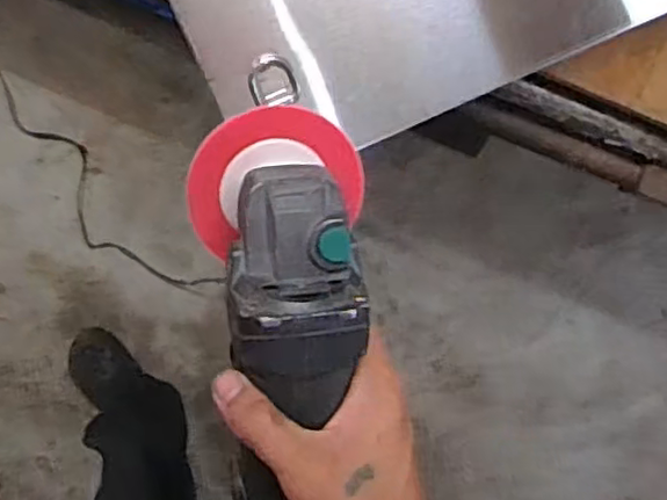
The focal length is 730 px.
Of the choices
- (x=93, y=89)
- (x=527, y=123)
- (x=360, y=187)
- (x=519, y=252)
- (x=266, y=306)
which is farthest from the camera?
(x=519, y=252)

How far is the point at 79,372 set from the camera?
1361mm

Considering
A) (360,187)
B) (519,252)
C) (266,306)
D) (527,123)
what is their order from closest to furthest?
1. (266,306)
2. (360,187)
3. (527,123)
4. (519,252)

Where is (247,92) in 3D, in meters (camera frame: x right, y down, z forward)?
(-0.056, -0.102, 0.459)

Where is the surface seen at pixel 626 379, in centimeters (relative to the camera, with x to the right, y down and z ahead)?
(55.3, 24.3, 151.7)

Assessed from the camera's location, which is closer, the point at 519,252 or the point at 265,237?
the point at 265,237

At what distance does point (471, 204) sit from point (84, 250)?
73.2 centimetres

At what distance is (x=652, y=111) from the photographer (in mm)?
640

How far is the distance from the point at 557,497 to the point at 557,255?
470 millimetres

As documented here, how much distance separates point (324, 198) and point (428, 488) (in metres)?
1.21

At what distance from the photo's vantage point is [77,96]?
1306 mm

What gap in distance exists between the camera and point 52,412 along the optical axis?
56.92 inches

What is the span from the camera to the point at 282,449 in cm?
35.0

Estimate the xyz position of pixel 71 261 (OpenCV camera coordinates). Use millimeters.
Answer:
(-507, 22, 1357)

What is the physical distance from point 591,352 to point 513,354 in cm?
14.9

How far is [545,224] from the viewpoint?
4.704ft

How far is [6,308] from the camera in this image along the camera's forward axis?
1.39m

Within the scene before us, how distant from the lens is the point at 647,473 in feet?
5.17

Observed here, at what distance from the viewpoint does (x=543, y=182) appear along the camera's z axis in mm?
1398

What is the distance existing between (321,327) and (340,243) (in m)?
0.04

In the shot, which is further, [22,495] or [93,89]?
[22,495]

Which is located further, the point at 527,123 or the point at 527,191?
the point at 527,191
